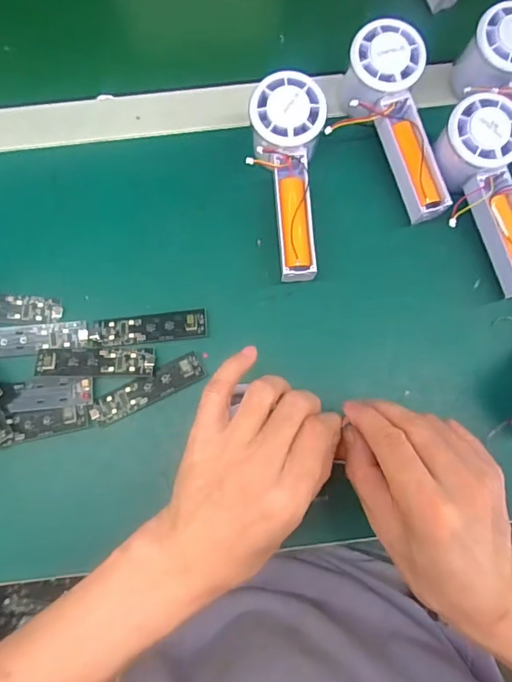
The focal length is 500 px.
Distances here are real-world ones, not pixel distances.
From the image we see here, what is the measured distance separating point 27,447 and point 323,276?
0.882ft

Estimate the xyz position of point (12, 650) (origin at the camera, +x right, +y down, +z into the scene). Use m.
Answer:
(-0.136, 0.173, 0.278)

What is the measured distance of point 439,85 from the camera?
43.7 cm

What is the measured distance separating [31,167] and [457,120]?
34.8cm

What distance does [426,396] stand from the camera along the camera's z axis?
1.270ft

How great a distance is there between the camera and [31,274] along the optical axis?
41.2 cm

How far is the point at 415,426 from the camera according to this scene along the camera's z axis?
29.0cm

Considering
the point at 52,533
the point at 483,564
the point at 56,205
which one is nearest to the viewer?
the point at 483,564

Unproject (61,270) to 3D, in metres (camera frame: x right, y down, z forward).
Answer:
(-0.160, -0.058, 0.410)

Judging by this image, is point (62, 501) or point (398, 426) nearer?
point (398, 426)

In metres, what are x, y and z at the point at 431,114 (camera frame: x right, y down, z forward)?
(0.157, -0.203, 0.446)

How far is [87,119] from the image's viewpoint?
437 mm

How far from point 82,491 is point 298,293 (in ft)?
0.752

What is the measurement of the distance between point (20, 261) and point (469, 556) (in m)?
0.390

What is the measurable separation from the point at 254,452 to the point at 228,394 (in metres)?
0.039

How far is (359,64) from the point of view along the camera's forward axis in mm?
382

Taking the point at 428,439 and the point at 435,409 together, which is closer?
the point at 428,439

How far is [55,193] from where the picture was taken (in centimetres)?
42.5

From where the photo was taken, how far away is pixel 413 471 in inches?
10.63

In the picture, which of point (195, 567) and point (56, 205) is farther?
point (56, 205)

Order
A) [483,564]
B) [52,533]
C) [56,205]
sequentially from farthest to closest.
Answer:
1. [56,205]
2. [52,533]
3. [483,564]

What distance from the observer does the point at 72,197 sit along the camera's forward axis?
421mm

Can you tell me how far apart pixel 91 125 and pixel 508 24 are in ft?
1.135
